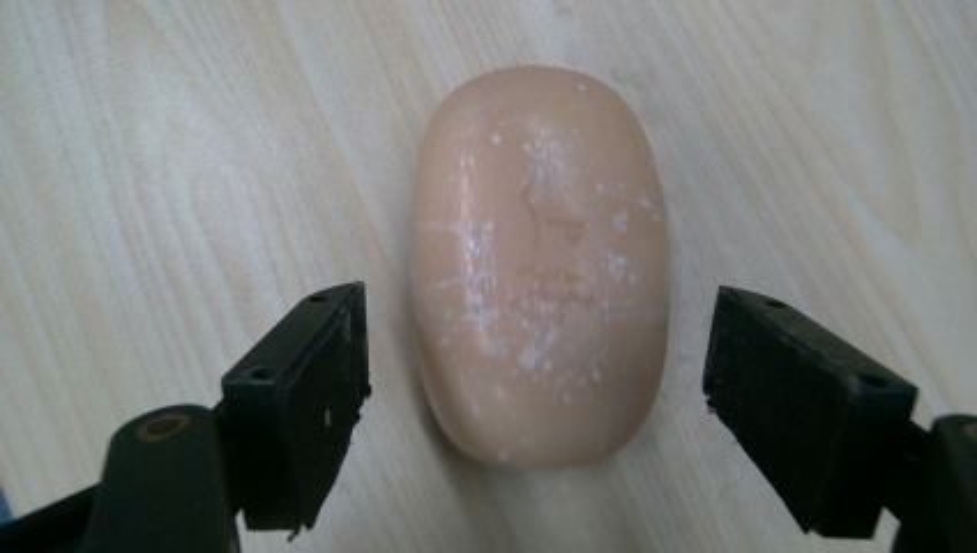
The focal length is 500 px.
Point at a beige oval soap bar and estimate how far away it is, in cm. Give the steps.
Pixel: (540, 247)
Edges: (539, 67), (539, 464)
Size in the image = 464 - 67 = 397 px
Real size ≈ 9.1 cm
Depth = focal length · real size / size in the image = 500 · 9.1 / 397 = 11.5 cm
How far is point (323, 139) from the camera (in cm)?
13.1
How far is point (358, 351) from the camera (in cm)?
9.1
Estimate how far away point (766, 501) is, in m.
0.131
